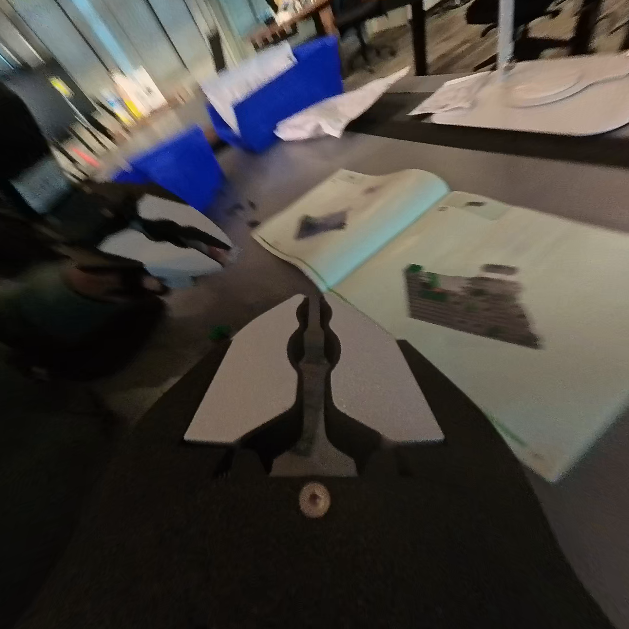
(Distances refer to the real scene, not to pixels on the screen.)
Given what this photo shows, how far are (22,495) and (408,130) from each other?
583 millimetres

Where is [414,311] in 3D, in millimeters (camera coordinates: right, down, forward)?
(80, -2, 211)

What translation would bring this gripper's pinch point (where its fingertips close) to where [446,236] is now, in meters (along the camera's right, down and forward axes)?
(0.123, -0.064, 0.101)

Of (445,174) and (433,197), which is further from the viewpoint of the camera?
(445,174)

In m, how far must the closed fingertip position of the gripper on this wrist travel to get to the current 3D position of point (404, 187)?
0.21

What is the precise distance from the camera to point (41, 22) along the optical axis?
3967 millimetres

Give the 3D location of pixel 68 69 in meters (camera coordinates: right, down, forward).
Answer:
(-3.997, -3.986, 4.290)

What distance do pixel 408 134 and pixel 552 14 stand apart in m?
2.07

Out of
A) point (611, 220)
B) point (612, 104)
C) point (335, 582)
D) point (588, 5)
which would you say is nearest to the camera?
point (335, 582)

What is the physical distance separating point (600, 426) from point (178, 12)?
774.0 cm

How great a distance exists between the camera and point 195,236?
0.738 ft

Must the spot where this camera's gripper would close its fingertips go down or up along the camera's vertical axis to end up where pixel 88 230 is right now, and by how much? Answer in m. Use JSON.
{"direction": "up", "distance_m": 0.058}

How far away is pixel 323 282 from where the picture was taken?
25.8 centimetres

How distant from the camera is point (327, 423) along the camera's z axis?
0.08 meters

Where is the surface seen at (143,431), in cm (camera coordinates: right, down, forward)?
(-4.2, 2.9, 6.5)

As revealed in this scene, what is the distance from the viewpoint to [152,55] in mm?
4891

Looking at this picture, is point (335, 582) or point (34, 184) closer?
point (335, 582)

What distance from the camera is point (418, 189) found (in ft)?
0.91

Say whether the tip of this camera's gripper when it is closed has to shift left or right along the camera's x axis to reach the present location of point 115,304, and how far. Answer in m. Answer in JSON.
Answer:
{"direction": "left", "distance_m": 0.218}

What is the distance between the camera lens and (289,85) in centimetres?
56.2

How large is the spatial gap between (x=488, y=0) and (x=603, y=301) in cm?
237.6

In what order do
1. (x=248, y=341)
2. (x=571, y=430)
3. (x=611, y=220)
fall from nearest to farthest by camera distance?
(x=248, y=341)
(x=571, y=430)
(x=611, y=220)

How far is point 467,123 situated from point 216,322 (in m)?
0.41

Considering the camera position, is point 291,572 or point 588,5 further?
point 588,5

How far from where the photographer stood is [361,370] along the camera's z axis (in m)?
0.08

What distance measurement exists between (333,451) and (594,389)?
0.15 metres

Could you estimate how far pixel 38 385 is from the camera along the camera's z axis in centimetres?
25.6
